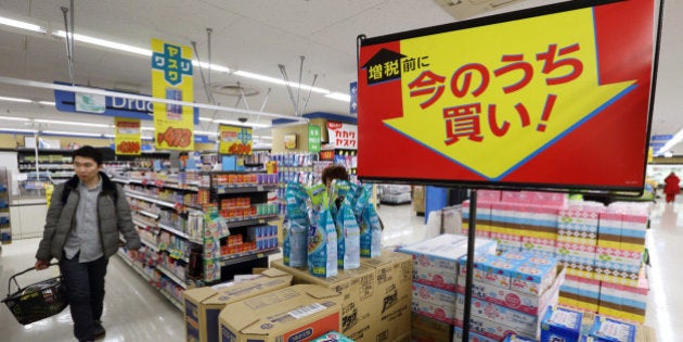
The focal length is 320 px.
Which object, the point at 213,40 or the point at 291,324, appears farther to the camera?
the point at 213,40

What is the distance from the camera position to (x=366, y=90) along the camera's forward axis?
130 centimetres

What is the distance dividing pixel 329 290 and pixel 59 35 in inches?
218

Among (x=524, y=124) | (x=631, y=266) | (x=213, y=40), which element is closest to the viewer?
(x=524, y=124)

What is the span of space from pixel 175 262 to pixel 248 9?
3.36 m

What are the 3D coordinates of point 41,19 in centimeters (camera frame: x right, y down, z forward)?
(-393, -199, 425)

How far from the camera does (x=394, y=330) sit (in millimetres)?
1612

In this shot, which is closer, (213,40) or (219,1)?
(219,1)

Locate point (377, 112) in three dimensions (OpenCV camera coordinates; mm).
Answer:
(142, -229, 1268)

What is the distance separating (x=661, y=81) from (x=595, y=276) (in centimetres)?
678

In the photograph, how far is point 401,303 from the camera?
5.42 ft

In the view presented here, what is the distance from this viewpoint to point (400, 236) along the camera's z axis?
793 centimetres

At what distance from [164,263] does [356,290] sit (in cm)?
402

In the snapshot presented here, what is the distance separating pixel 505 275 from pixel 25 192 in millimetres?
11073

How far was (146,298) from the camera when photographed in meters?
4.39

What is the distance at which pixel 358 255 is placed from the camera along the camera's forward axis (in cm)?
154

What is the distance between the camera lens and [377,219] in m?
1.74

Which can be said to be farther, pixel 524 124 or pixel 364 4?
pixel 364 4

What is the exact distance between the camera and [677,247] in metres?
7.20

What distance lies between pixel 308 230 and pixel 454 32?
103 centimetres

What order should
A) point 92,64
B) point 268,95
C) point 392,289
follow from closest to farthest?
point 392,289 → point 92,64 → point 268,95

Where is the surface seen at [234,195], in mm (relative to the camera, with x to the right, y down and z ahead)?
(-1406, 328, 4270)

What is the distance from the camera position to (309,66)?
6.56 meters
